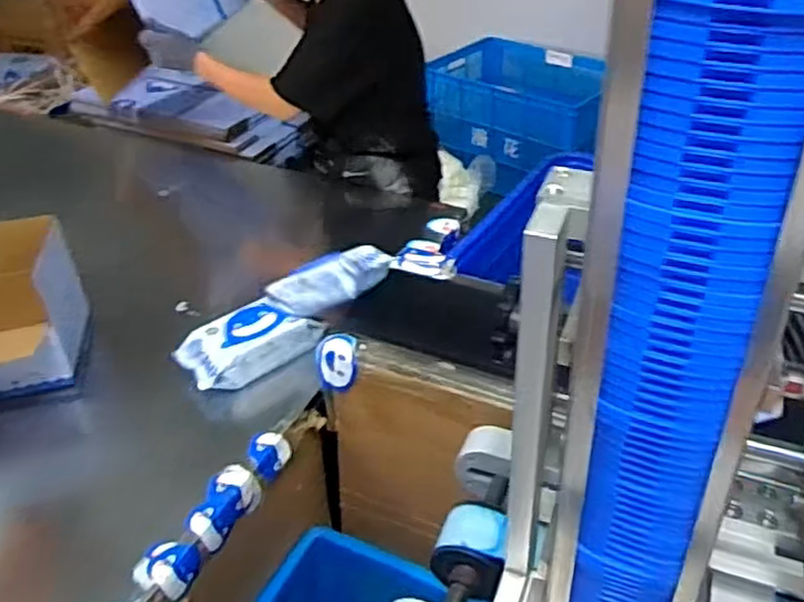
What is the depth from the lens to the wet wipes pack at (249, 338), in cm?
116.7
